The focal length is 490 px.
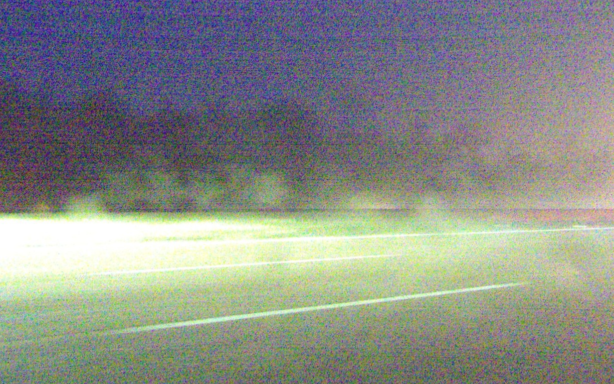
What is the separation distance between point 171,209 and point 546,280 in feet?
32.4

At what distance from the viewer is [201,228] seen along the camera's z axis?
1440 cm

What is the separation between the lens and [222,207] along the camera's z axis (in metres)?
17.9

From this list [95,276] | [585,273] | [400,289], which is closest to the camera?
[400,289]

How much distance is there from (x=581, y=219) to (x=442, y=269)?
17863 millimetres

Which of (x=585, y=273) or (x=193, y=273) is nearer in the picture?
(x=193, y=273)

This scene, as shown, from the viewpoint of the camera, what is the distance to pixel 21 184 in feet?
118

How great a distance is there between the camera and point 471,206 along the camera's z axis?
24601mm

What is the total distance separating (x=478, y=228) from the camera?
759 inches

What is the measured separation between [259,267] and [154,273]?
1.85 meters

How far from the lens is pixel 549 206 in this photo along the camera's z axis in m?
23.1

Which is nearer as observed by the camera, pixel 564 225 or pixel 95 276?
pixel 95 276

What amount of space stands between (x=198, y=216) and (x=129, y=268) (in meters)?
5.74

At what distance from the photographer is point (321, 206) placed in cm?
1662

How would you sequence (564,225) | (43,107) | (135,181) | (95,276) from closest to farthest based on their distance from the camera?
(95,276) → (564,225) → (43,107) → (135,181)

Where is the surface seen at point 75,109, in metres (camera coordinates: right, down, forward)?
(-17.71, -6.11, 38.00)

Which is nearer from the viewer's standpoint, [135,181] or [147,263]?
[147,263]

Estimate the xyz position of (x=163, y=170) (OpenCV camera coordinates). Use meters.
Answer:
(-12.07, -1.71, 41.55)

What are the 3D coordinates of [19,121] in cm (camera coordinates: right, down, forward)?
(-2083, -488, 3591)

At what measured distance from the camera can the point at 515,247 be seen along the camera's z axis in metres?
12.3

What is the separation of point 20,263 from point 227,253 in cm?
383

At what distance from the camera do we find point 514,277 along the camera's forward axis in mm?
8575

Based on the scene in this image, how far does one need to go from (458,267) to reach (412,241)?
14.7 feet
